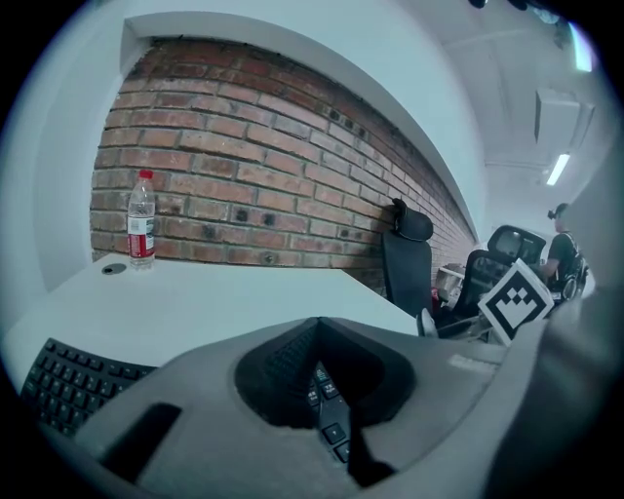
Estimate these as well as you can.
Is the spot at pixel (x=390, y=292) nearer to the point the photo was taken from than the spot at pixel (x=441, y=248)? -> yes
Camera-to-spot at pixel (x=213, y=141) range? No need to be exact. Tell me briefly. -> Around 11 inches.
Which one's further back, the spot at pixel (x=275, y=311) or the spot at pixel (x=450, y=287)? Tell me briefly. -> The spot at pixel (x=450, y=287), by depth.
